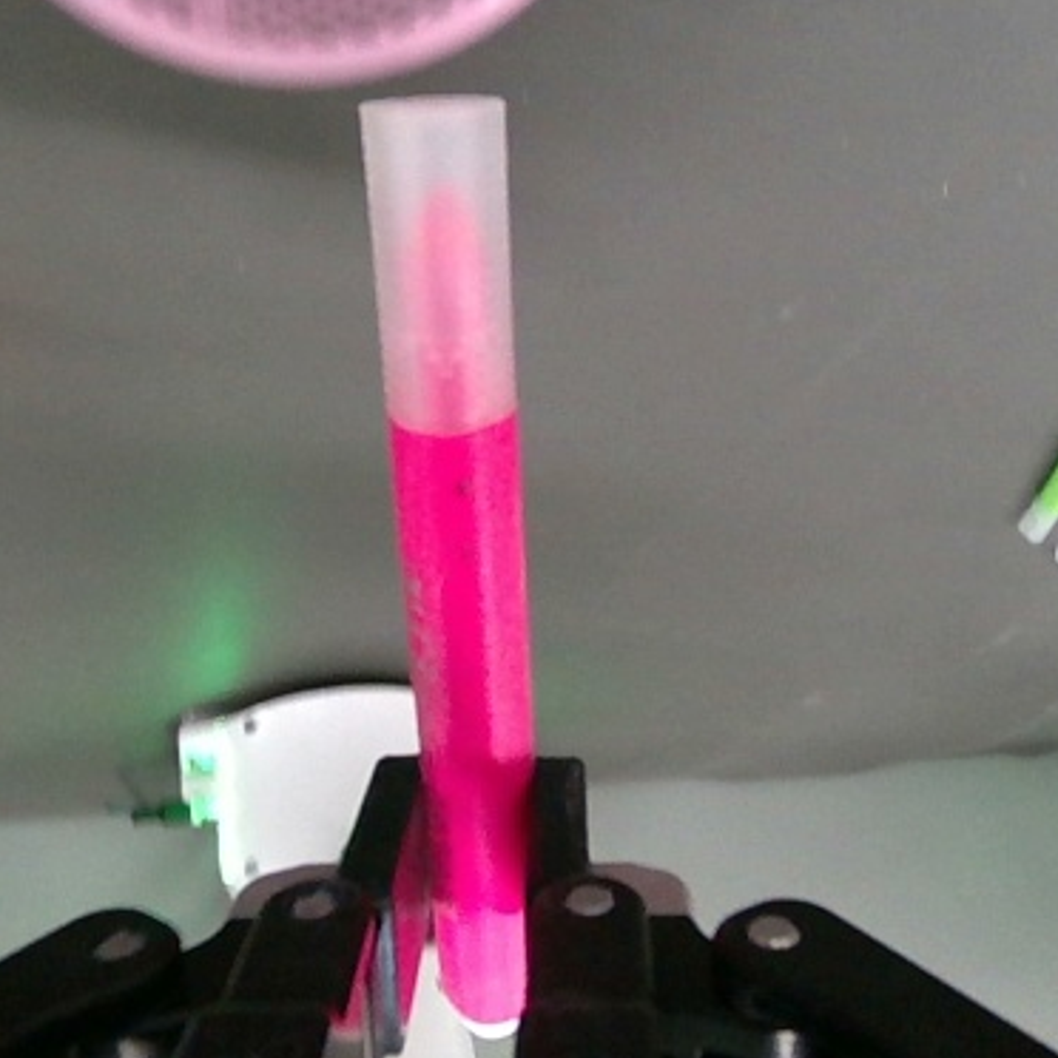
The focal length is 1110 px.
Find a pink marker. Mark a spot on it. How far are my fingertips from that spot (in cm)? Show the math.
Where the fingertips would meet: at (482, 869), depth ≈ 16.4 cm
Pink marker: at (433, 149), depth ≈ 12.1 cm
Ahead = object depth − fingertip depth = 12.1 − 16.4 = -4.3 cm
Right of the fingertips ≈ -0.3 cm
Down from the fingertips ≈ -9.6 cm
Straight-line distance = √(ahead² + right² + down²) = √((-4.3)² + (-0.3)² + (-9.6)²) = 10.5 cm
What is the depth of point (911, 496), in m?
0.577
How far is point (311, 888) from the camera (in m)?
0.120
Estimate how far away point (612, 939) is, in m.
0.111
